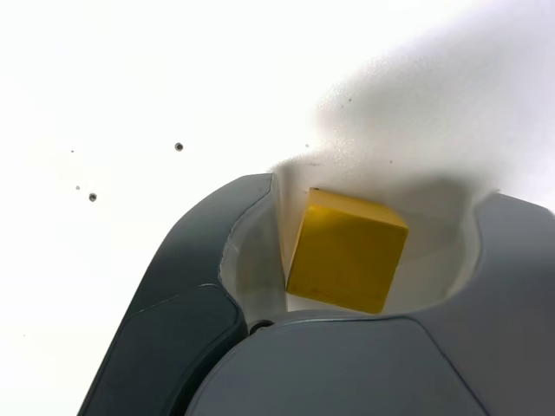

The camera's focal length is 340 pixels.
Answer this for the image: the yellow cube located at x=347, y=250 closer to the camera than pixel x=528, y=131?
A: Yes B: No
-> A
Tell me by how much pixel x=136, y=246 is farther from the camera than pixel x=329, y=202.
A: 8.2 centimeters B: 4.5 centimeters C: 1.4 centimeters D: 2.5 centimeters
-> B
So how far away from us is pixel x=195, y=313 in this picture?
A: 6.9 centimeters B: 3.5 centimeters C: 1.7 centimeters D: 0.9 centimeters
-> A
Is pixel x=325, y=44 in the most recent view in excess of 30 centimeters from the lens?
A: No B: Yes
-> A
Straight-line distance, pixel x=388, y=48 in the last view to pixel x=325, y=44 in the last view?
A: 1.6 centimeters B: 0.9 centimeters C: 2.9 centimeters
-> C
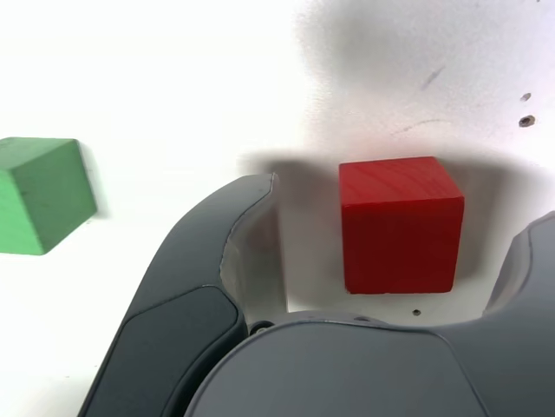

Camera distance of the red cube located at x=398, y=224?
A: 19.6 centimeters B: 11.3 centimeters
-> B
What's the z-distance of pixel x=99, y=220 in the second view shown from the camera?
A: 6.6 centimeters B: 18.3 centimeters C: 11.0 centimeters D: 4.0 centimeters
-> B
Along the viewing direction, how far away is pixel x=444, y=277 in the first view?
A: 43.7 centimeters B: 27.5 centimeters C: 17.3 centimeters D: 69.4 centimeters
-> C
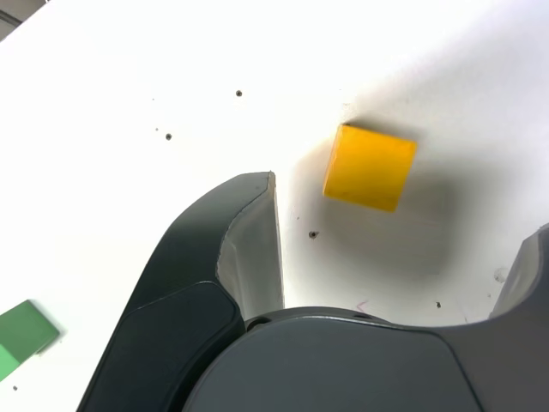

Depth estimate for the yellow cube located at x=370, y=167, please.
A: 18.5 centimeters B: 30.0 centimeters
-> A
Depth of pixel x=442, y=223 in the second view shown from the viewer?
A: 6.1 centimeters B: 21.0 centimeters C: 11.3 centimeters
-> C
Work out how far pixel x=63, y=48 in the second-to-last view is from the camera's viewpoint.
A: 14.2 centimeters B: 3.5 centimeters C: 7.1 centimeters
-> A
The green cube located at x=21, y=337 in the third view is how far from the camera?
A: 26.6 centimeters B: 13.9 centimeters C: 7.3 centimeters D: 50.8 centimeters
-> A
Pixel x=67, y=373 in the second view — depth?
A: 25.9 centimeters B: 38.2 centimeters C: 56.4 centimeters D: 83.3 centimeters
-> A
